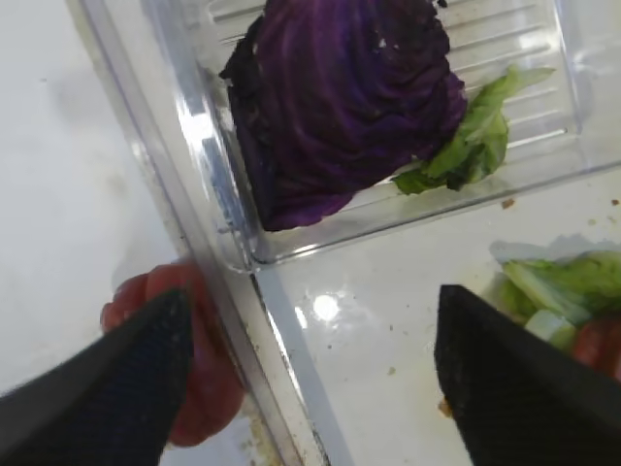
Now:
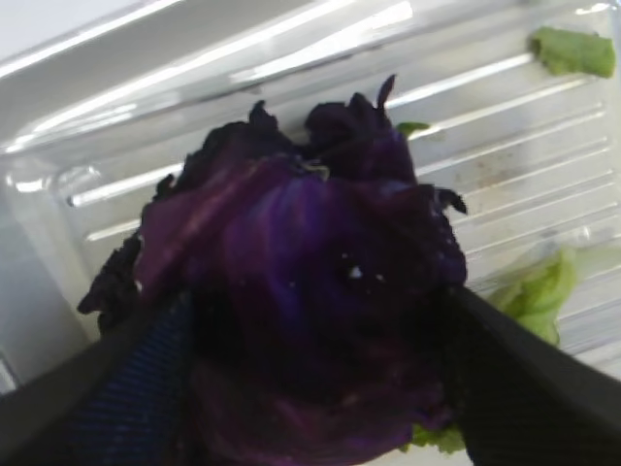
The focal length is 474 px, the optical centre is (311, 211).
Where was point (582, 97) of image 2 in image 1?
out of view
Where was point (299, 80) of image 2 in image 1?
out of view
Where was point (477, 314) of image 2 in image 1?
on the gripper
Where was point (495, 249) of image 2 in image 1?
[466, 71]
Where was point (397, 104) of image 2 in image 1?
out of view
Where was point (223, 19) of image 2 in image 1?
out of view
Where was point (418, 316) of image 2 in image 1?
[412, 58]
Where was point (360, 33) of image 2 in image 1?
out of view
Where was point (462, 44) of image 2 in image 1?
out of view
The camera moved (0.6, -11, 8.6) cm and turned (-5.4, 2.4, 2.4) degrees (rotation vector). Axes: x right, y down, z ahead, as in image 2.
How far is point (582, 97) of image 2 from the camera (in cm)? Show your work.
In image 1: out of view, so can't triangulate
Depth by eye ≈ 14.6 cm
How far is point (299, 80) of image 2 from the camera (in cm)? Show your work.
In image 1: out of view, so can't triangulate
Depth by eye ≈ 13.7 cm
